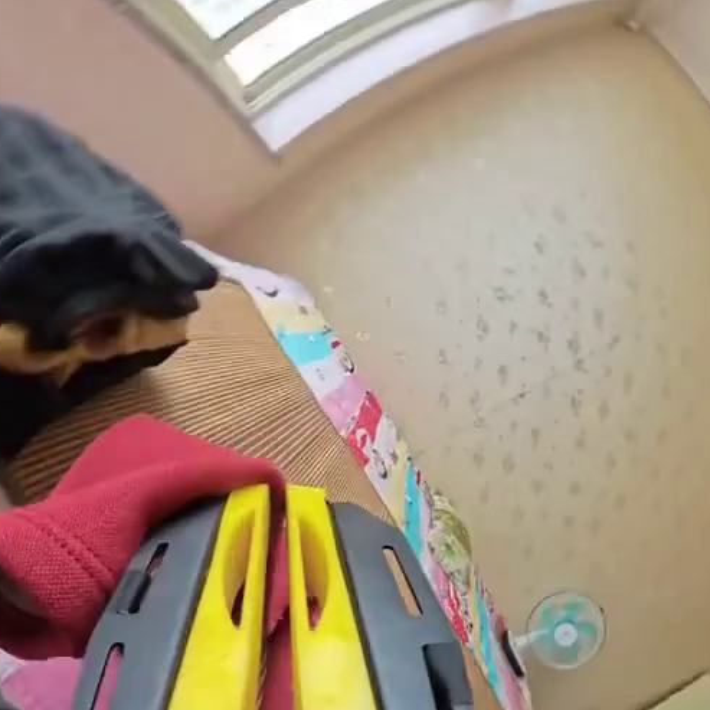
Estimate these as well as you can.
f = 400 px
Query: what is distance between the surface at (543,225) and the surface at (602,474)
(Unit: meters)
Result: Close to 1.30 m.
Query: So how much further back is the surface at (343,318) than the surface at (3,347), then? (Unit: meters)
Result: 1.92 m, approximately.
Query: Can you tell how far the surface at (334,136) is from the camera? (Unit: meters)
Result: The camera is 2.12 m from the surface at (334,136).
